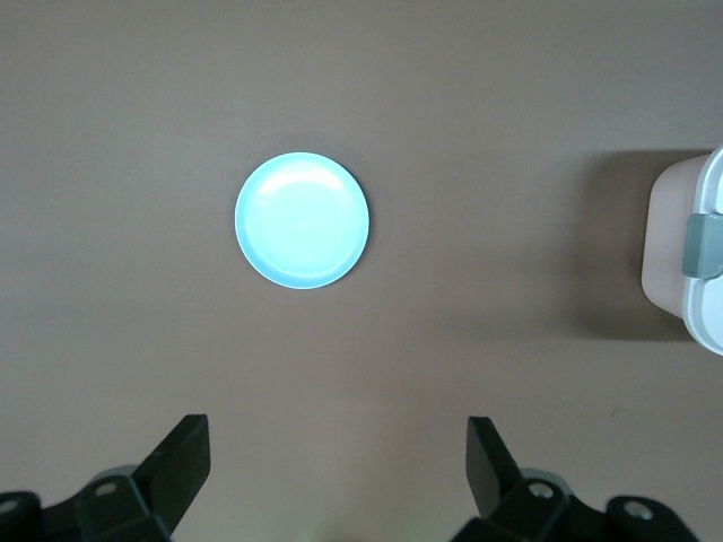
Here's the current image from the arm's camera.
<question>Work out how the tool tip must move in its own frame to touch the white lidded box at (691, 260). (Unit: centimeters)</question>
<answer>Right 34.2 cm, up 5.4 cm, forward 28.4 cm</answer>
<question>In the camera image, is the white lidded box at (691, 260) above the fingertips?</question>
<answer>Yes</answer>
